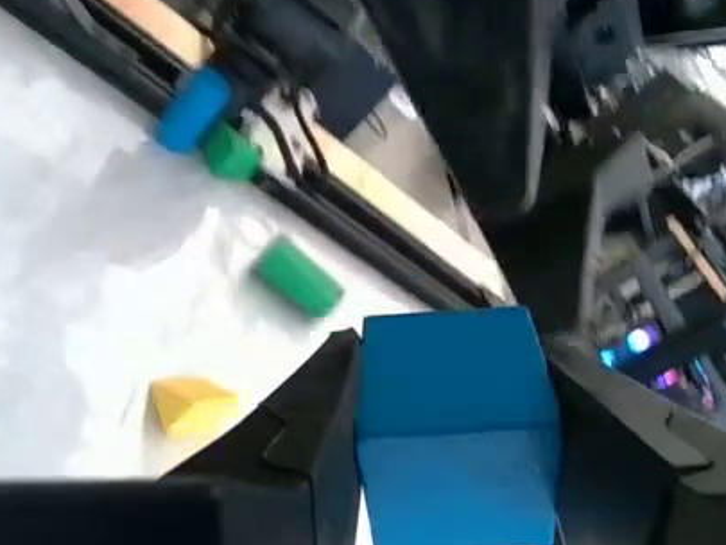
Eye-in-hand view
> Compute the depth of the point at (61, 422) in camera coordinates. A rough figure will do.
26 cm
> distance from camera to the point at (488, 65)? A rough figure will do.
13 cm
> The point at (432, 6): how much farther than the point at (330, 436)? A rough figure will do.
7 cm
